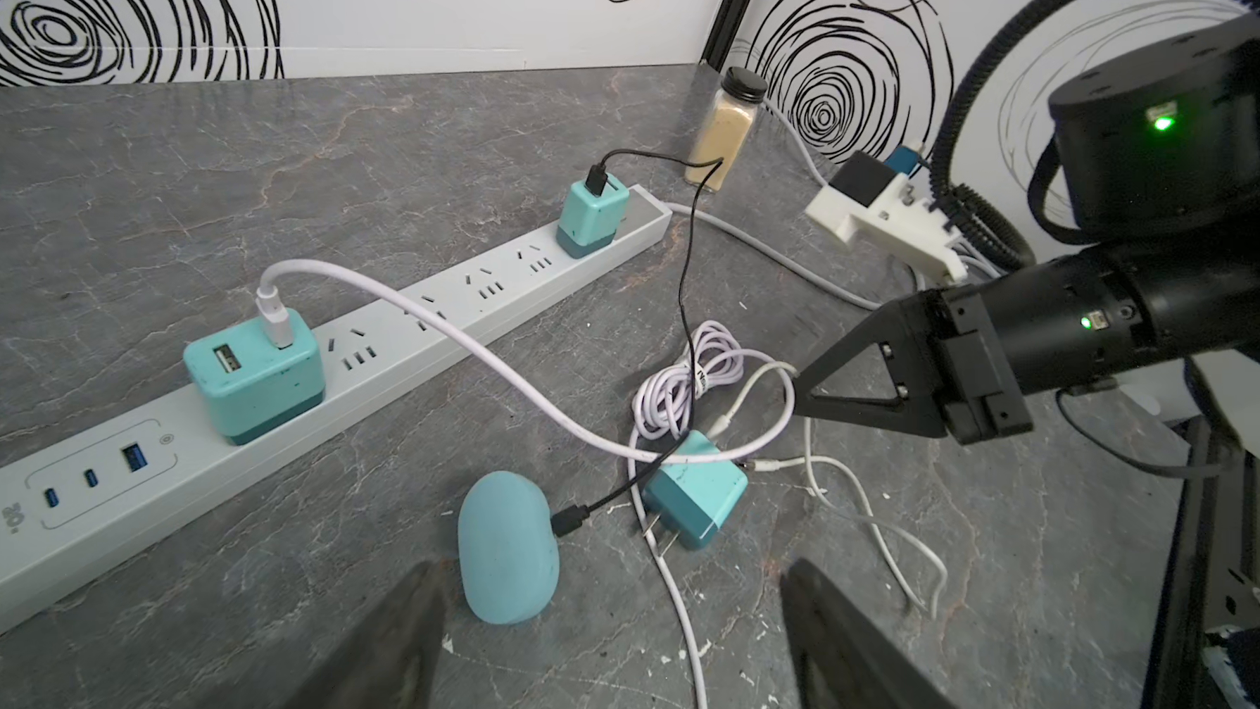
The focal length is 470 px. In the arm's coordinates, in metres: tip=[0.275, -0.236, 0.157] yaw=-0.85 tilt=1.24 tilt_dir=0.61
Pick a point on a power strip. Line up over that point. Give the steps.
Power strip: at (376, 361)
Where the gripper would land: (507, 685)
Error right in the picture ≈ -0.089 m
Error up in the picture ≈ 0.120 m
Picture right, in the arm's axes = (cos(yaw), sin(yaw)) = (cos(-0.85), sin(-0.85)) = (0.660, -0.751)
Picture up, in the arm's axes = (-sin(yaw), cos(yaw)) = (0.751, 0.660)
Move = error right × picture right + error up × picture up = -0.089 × (0.660, -0.751) + 0.120 × (0.751, 0.660) = (0.031, 0.146) m
Goal = tip + move = (0.275, -0.236) + (0.031, 0.146) = (0.306, -0.090) m
Distance to move = √(0.031² + 0.146²) = 0.149 m
Lined up already (within 0.02 m)? 0.149 ≥ 0.02, so no
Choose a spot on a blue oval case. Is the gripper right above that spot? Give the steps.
Blue oval case: at (509, 548)
Where the gripper would land: (507, 685)
Error right in the picture ≈ -0.010 m
Error up in the picture ≈ 0.040 m
Picture right, in the arm's axes = (cos(yaw), sin(yaw)) = (cos(-0.85), sin(-0.85)) = (0.660, -0.751)
Picture up, in the arm's axes = (-sin(yaw), cos(yaw)) = (0.751, 0.660)
Move = error right × picture right + error up × picture up = -0.010 × (0.660, -0.751) + 0.040 × (0.751, 0.660) = (0.023, 0.034) m
Goal = tip + move = (0.275, -0.236) + (0.023, 0.034) = (0.298, -0.202) m
Distance to move = √(0.023² + 0.034²) = 0.041 m
Lined up (within 0.02 m)? 0.041 ≥ 0.02, so no
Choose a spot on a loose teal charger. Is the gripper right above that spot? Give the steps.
Loose teal charger: at (700, 498)
Where the gripper would land: (507, 685)
Error right in the picture ≈ 0.085 m
Error up in the picture ≈ 0.071 m
Picture right, in the arm's axes = (cos(yaw), sin(yaw)) = (cos(-0.85), sin(-0.85)) = (0.660, -0.751)
Picture up, in the arm's axes = (-sin(yaw), cos(yaw)) = (0.751, 0.660)
Move = error right × picture right + error up × picture up = 0.085 × (0.660, -0.751) + 0.071 × (0.751, 0.660) = (0.109, -0.017) m
Goal = tip + move = (0.275, -0.236) + (0.109, -0.017) = (0.384, -0.253) m
Distance to move = √(0.109² + (-0.017)²) = 0.110 m
Lined up (within 0.02 m)? 0.110 ≥ 0.02, so no
